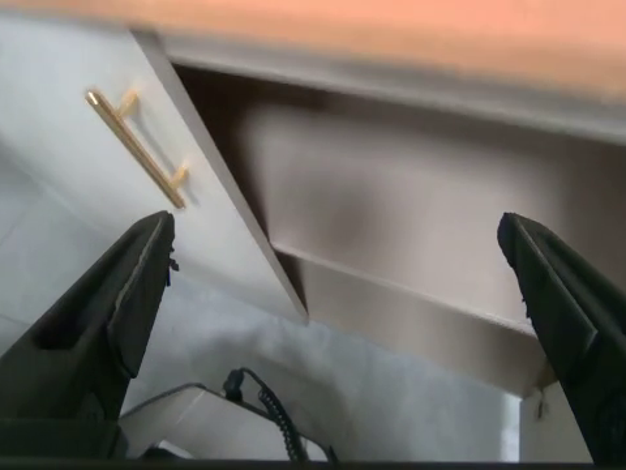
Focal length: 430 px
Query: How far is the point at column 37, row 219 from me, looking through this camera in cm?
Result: 68.0 cm
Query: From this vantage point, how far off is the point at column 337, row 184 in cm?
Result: 58.1 cm
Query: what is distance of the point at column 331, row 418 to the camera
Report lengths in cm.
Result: 79.2 cm
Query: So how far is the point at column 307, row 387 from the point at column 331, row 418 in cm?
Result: 7.4 cm
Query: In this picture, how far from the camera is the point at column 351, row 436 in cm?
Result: 77.0 cm
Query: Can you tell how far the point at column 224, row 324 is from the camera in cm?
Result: 92.3 cm
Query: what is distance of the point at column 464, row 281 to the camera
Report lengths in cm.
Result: 48.2 cm
